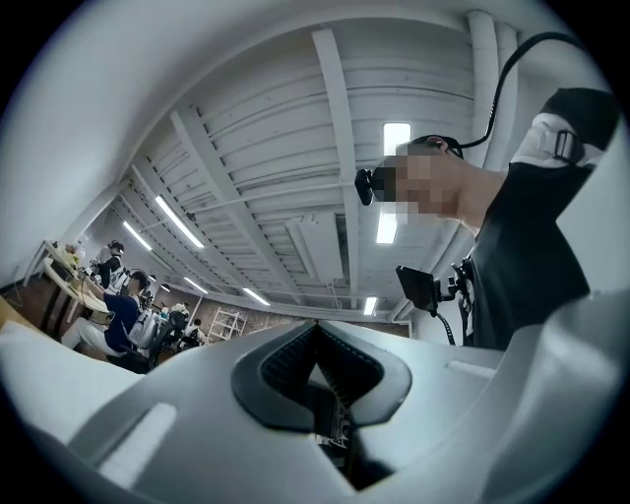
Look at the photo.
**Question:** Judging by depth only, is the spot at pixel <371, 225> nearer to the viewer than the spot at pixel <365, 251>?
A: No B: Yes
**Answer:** B

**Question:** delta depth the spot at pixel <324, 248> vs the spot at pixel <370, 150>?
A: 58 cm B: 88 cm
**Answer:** B

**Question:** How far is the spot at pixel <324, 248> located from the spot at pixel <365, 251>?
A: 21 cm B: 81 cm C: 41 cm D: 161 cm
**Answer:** B

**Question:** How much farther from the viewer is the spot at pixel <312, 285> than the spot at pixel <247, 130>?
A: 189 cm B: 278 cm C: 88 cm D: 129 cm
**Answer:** B

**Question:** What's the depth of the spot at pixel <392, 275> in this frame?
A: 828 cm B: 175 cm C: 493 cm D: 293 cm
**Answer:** D

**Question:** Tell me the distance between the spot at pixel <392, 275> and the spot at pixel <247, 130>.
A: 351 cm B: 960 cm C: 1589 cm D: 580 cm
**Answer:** A

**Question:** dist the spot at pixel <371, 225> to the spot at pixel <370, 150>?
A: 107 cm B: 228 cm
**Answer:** A

